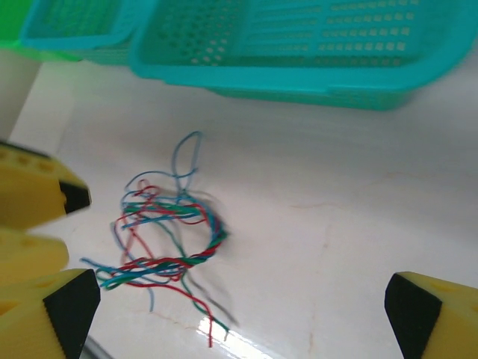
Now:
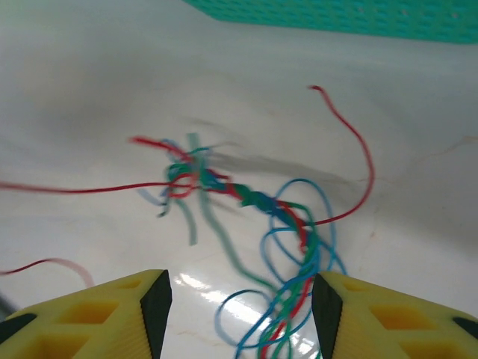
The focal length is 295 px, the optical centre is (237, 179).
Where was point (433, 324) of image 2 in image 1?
on the gripper
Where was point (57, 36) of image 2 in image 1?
[116, 108]
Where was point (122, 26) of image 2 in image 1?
[160, 101]
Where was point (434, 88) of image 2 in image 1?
[365, 141]
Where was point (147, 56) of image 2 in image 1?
[176, 122]
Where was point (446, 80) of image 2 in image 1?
[372, 135]
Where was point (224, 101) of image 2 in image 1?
[226, 152]
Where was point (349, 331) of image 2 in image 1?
on the gripper
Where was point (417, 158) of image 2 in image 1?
[355, 189]
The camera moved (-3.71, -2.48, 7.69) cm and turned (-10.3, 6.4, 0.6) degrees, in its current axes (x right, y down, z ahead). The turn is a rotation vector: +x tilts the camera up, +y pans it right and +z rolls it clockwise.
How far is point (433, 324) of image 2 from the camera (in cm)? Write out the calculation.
In image 1: it moves with the camera, so can't triangulate
Depth by eye ≈ 6.1 cm
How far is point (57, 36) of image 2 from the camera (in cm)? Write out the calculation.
In image 1: (116, 108)
Lens distortion: small
With the camera's turn undone = (116, 108) rotated by (10.3, -6.4, -0.6) degrees = (65, 44)
Disparity in x = 65 − 57 = 8 px, too small to triangulate
Depth by eye ≈ 31.3 cm
